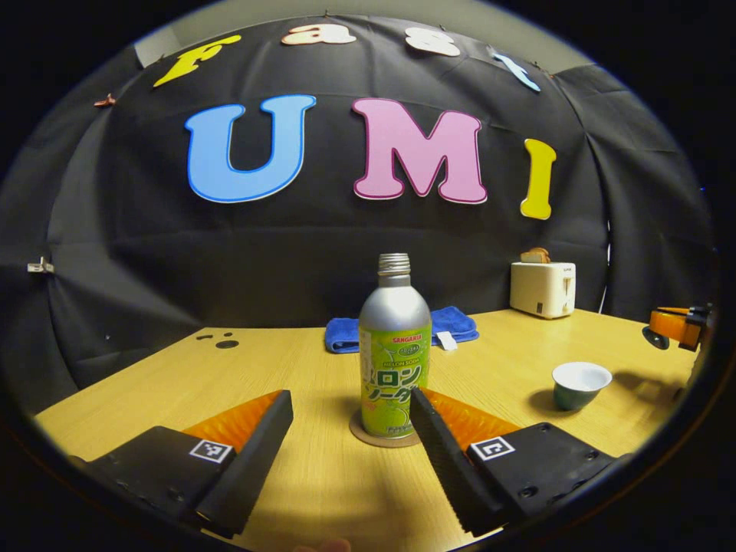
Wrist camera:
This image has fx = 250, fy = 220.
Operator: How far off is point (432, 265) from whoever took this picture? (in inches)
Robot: 23.6
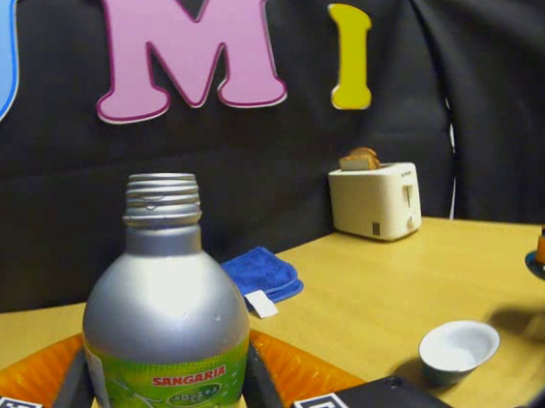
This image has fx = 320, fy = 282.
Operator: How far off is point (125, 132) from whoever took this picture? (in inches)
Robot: 16.0
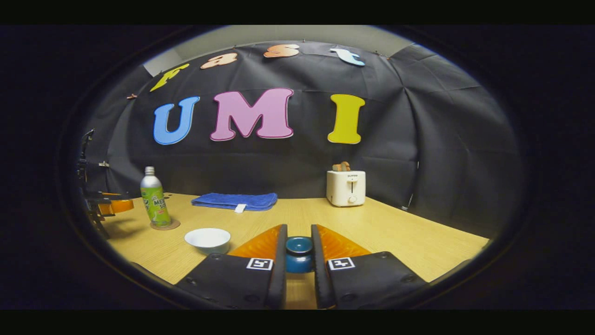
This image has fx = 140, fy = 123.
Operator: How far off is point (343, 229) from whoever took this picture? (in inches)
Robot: 11.7
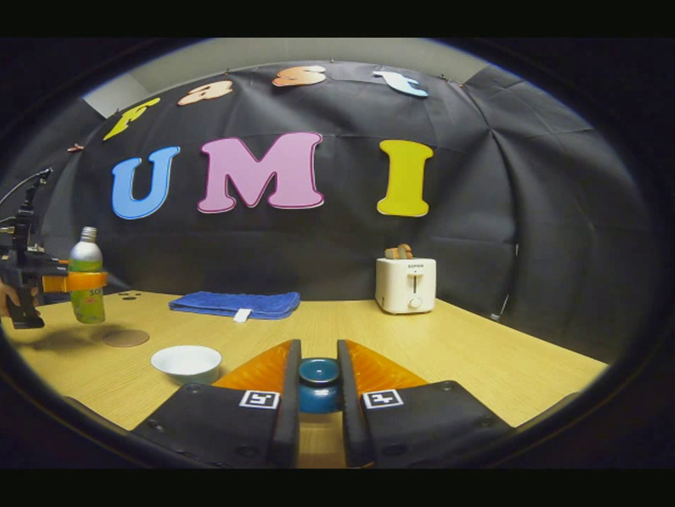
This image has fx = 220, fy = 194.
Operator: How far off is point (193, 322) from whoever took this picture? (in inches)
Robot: 13.7
